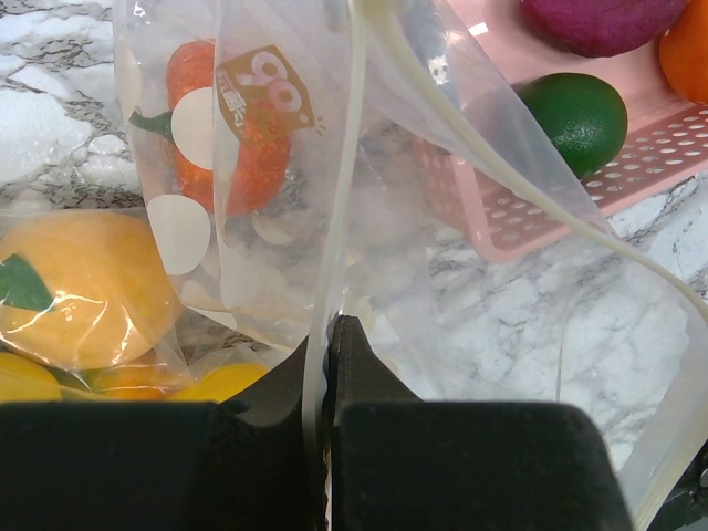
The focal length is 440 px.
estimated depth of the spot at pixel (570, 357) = 38.3 cm
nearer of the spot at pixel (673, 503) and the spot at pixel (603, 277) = The spot at pixel (603, 277)
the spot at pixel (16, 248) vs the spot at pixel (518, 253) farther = The spot at pixel (518, 253)
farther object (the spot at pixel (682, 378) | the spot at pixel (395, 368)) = The spot at pixel (682, 378)
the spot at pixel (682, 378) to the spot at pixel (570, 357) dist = 15.0 cm
